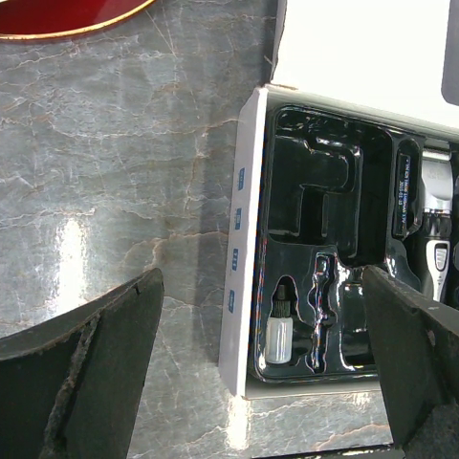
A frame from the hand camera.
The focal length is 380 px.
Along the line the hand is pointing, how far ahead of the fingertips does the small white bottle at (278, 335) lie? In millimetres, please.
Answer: About 28 mm
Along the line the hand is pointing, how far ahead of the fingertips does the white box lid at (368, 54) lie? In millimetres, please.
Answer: About 189 mm
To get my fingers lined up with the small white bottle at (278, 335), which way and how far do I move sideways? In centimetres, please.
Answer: 1.0 cm to the right
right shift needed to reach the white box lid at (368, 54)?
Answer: Yes
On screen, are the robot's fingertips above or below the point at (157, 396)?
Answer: Above
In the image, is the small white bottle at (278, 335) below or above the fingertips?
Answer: Below
